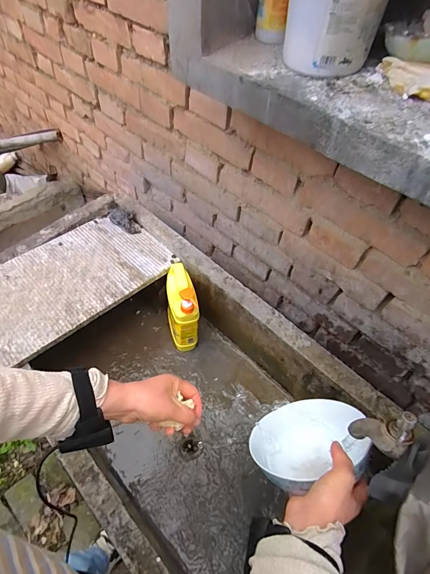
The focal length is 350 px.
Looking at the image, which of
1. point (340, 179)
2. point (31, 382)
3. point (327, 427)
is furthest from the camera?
point (340, 179)

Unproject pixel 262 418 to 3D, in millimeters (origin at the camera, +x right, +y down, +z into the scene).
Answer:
(75, 217, 567)

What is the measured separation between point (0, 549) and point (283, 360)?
24.67 inches

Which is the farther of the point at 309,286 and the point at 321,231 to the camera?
the point at 309,286

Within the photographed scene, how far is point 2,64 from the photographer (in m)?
1.364

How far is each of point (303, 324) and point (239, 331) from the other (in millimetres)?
157

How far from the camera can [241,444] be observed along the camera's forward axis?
2.663 feet

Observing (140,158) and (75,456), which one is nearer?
(75,456)

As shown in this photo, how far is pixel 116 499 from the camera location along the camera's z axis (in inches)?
21.68

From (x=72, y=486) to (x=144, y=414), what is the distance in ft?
3.226

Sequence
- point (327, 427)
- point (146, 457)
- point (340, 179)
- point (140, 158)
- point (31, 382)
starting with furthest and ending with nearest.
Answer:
1. point (140, 158)
2. point (146, 457)
3. point (340, 179)
4. point (327, 427)
5. point (31, 382)

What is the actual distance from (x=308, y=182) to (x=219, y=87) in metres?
0.238

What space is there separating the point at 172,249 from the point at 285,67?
491 millimetres

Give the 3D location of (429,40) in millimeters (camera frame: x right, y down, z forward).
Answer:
(241, -277, 434)

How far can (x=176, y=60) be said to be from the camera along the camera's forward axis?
55.2 centimetres

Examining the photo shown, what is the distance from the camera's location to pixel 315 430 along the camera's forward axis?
564 mm

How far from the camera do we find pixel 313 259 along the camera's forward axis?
0.755 meters

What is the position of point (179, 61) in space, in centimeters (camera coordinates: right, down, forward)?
(-5.6, -34.0, 54.7)

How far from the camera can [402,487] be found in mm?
363

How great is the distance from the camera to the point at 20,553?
301 mm

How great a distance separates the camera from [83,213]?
96.1cm

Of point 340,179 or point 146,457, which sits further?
point 146,457

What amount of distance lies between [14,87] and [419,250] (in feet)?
5.231
